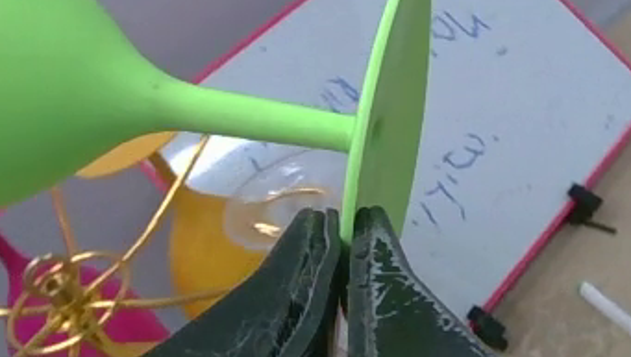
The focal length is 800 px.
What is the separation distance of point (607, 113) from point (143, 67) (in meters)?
0.648

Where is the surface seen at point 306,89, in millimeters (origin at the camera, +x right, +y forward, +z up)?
(-6, 667, 75)

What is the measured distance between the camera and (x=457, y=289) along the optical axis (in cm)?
64.6

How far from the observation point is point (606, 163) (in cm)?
71.6

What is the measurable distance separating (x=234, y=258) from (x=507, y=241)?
1.012ft

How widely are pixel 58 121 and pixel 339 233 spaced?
6.7 centimetres

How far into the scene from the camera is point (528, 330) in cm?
65.4

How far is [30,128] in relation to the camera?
6.29 inches

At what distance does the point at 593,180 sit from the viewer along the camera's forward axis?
29.53 inches

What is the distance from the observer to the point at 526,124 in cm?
70.7

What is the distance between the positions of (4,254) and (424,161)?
0.349m

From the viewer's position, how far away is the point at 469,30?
0.723 m

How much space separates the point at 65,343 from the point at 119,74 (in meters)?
0.215

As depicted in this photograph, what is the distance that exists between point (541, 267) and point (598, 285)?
0.055m

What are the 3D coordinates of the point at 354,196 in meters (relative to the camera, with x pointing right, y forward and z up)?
(0.007, 0.135, -0.003)

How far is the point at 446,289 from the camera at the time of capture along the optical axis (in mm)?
644

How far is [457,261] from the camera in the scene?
0.653 m

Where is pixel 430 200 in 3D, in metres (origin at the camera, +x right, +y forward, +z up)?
(0.097, 0.663, -0.018)
